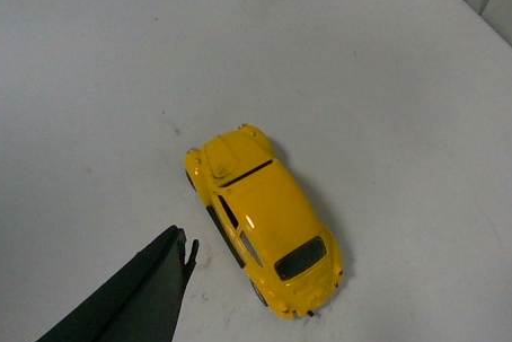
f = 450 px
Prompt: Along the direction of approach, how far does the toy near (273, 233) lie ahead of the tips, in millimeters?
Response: around 79 mm

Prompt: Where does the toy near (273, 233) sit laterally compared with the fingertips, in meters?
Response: left by 0.026 m

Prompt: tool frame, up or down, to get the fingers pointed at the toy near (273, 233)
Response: down

